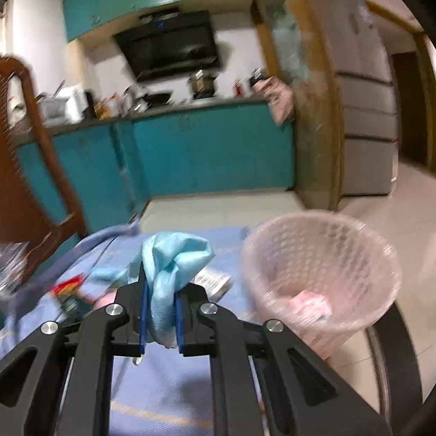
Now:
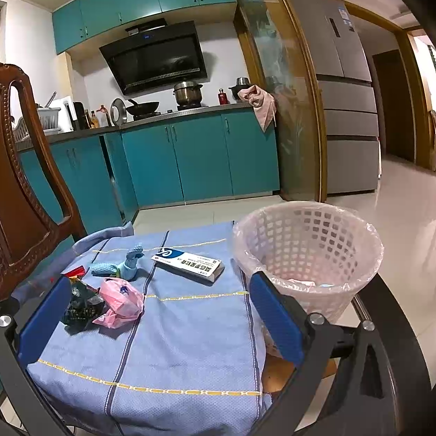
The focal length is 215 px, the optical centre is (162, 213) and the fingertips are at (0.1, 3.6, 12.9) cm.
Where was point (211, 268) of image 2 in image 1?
[219, 283]
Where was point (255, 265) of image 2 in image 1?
[264, 290]
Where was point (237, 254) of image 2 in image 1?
[247, 273]
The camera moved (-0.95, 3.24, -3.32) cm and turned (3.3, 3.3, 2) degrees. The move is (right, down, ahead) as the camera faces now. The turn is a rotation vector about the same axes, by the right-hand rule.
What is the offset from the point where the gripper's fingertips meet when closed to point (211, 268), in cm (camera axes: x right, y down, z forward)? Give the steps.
Same point in image 1: (219, 283)
Lens distortion: too large to triangulate
Depth by eye ≈ 33.1 cm
Right of the camera ≈ 8.0 cm
Down from the camera ≈ 8.8 cm
From the fingertips = (right, down, depth) - fingertips = (8.0, 8.8, 33.1) - (0.1, 3.6, 12.9) = (7.9, 5.2, 20.2) cm
Between the fingers? no
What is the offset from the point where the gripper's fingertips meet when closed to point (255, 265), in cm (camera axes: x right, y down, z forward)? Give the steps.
Same point in image 1: (264, 290)
Lens distortion: too large to triangulate
Depth by eye ≈ 26.5 cm
Right of the camera ≈ 12.6 cm
Down from the camera ≈ 7.0 cm
From the fingertips = (right, down, depth) - fingertips = (12.6, 7.0, 26.5) - (0.1, 3.6, 12.9) = (12.5, 3.4, 13.6) cm
Between the fingers? no
